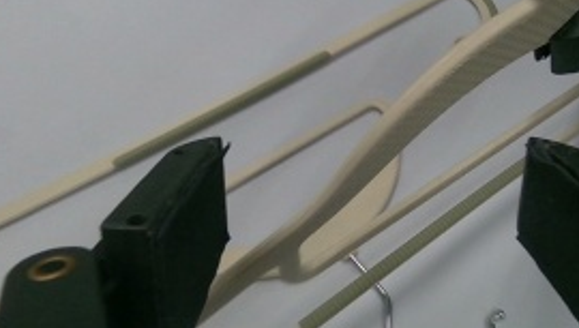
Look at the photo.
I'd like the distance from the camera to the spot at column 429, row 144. 262 millimeters.
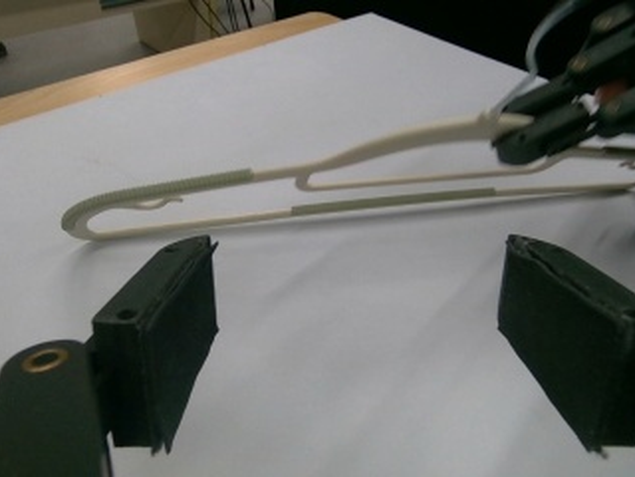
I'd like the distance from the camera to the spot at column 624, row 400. 70 millimeters.
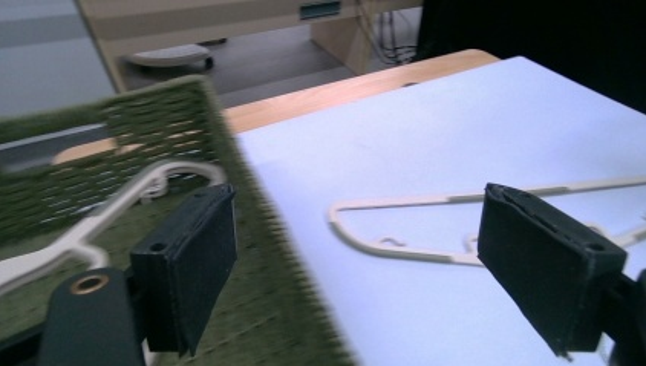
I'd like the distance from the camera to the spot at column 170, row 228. 73 millimeters.
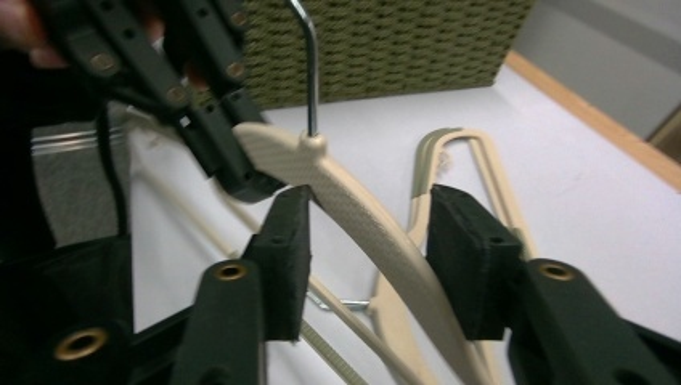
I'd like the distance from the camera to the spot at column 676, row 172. 414 millimeters.
